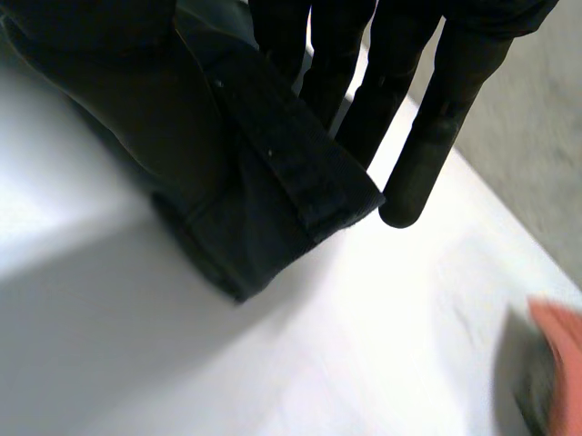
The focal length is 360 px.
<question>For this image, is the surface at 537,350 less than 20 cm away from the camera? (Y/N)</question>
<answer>N</answer>
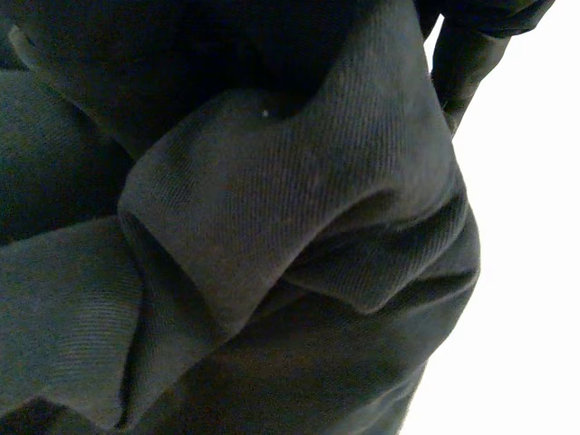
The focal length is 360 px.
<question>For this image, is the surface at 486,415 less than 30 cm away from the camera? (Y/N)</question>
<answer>N</answer>
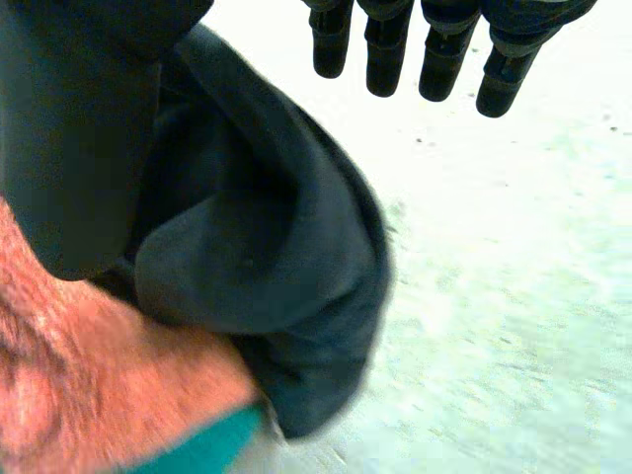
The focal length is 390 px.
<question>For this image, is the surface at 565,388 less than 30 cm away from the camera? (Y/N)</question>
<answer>N</answer>
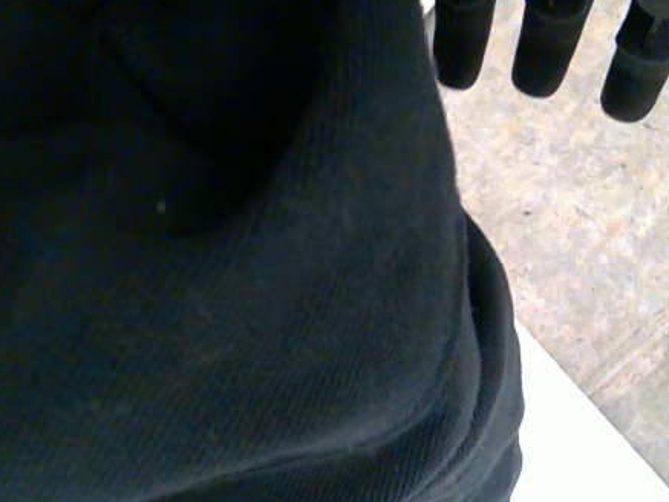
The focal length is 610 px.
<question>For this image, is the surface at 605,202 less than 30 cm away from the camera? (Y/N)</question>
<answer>N</answer>
